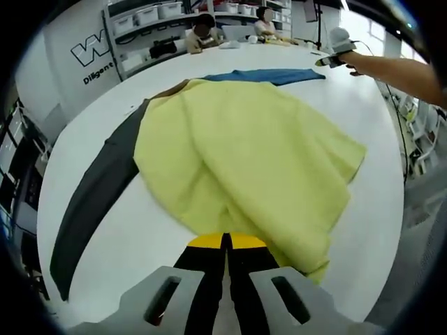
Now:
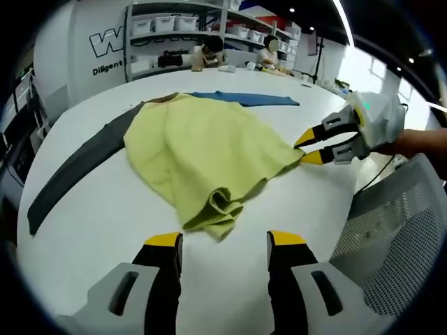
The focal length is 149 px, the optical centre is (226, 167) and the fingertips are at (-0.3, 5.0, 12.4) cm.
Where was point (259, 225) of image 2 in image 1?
[352, 261]
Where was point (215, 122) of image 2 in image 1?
[257, 114]
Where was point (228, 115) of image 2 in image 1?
[266, 100]
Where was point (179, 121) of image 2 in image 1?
[206, 115]
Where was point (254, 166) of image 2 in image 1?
[334, 175]
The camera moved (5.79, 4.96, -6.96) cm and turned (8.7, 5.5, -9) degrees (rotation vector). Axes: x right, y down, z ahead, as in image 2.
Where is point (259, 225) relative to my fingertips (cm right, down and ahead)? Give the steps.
Match in image 1: (352, 261)
Lens distortion: too large to triangulate
Estimated depth ≈ 15.4 cm
Right of the camera ≈ 3.7 cm
Down from the camera ≈ 6.5 cm
Offset = (right, down, depth) - fingertips = (3.7, 6.5, 15.4) - (-0.3, 5.0, 12.4) = (4.0, 1.5, 3.0) cm
Between the fingers? no
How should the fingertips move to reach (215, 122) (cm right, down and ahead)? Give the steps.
Match in image 1: (257, 114)
Lens distortion: too large to triangulate
Estimated depth ≈ 28.6 cm
Right of the camera ≈ -2.2 cm
Down from the camera ≈ -9.0 cm
Offset = (right, down, depth) - fingertips = (-2.2, -9.0, 28.6) - (-0.3, 5.0, 12.4) = (-1.9, -14.0, 16.2) cm
Between the fingers? no
